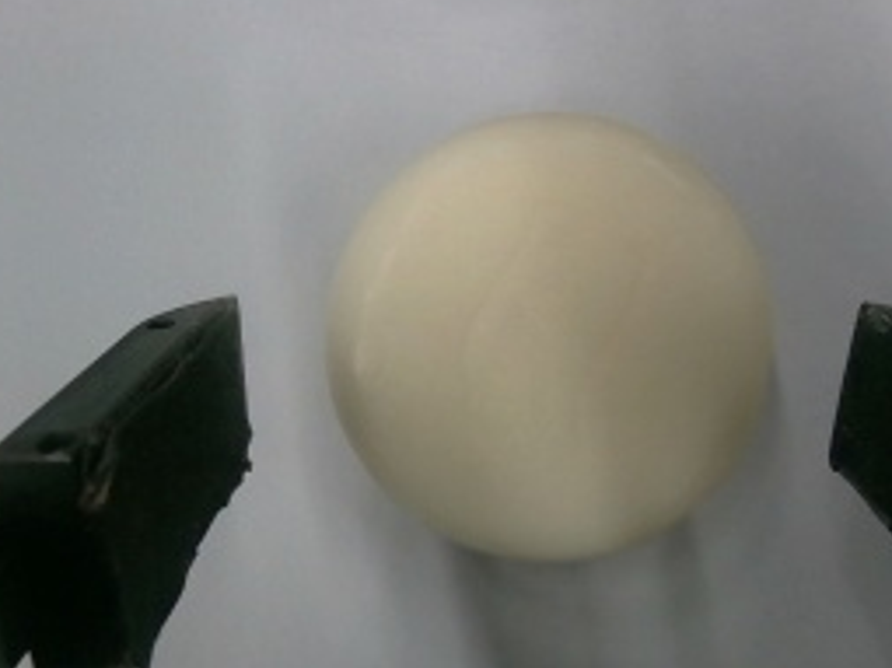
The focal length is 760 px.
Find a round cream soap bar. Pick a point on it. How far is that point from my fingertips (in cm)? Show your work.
Where the fingertips would meet: pixel (524, 351), depth ≈ 11.2 cm
Round cream soap bar: pixel (550, 344), depth ≈ 10.4 cm
Ahead = object depth − fingertip depth = 10.4 − 11.2 = -0.8 cm
Right of the fingertips ≈ 0.3 cm
Down from the fingertips ≈ -0.1 cm
Total distance = √(ahead² + right² + down²) = √((-0.8)² + 0.3² + (-0.1)²) = 0.9 cm
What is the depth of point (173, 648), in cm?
14.1
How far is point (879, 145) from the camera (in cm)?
14.1
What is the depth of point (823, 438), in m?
0.140
